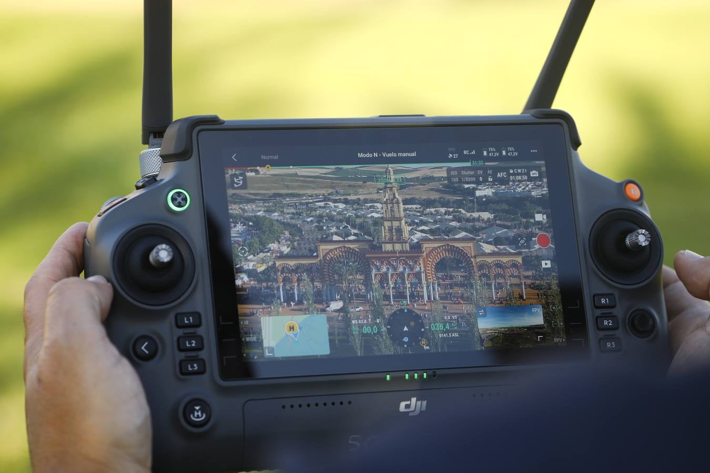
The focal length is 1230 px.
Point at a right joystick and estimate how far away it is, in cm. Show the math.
Location: (626, 247)
Opposite edges: (604, 214), (647, 278)
Size in pixels = sqrt((647 - 604)^2 + (278 - 214)^2) = 77 px
Actual size: about 3.7 cm
Depth = focal length * actual size / size in pixels = 1230 * 3.7 / 77 = 59.1 cm
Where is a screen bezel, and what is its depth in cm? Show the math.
Location: (391, 361)
Opposite edges: (211, 262), (578, 251)
Size in pixels = sqrt((578 - 211)^2 + (262 - 251)^2) = 367 px
Actual size: about 16.6 cm
Depth = focal length * actual size / size in pixels = 1230 * 16.6 / 367 = 55.6 cm
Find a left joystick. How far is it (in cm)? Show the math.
Location: (153, 264)
Opposite edges: (123, 237), (184, 292)
Size in pixels = sqrt((184 - 123)^2 + (292 - 237)^2) = 82 px
Actual size: about 3.6 cm
Depth = focal length * actual size / size in pixels = 1230 * 3.6 / 82 = 54.0 cm
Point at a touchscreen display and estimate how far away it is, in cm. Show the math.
Location: (392, 248)
Opposite edges: (230, 239), (557, 254)
Size in pixels = sqrt((557 - 230)^2 + (254 - 239)^2) = 327 px
Actual size: about 14.8 cm
Depth = focal length * actual size / size in pixels = 1230 * 14.8 / 327 = 55.7 cm
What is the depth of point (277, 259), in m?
0.546
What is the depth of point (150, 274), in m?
0.537
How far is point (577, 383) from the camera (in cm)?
39.6
